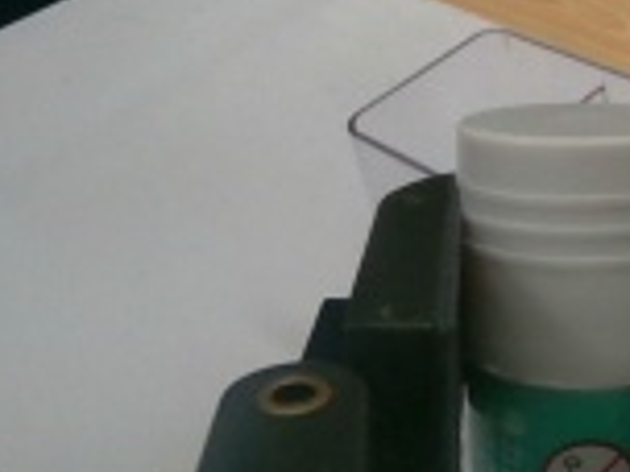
Where along the depth axis is point (x=138, y=138), counting from the camera? Answer: Point (x=138, y=138) sits 18.0 inches from the camera.
Where along the depth axis is the green glue stick at pixel (x=578, y=391), counting from the camera? Answer: The green glue stick at pixel (x=578, y=391) sits 3.4 inches from the camera.
Where along the depth axis is point (x=76, y=387), counting from the camera? Answer: Point (x=76, y=387) sits 13.6 inches from the camera.
Where along the depth axis is point (x=482, y=337), counting from the camera? Answer: Point (x=482, y=337) sits 3.6 inches from the camera.
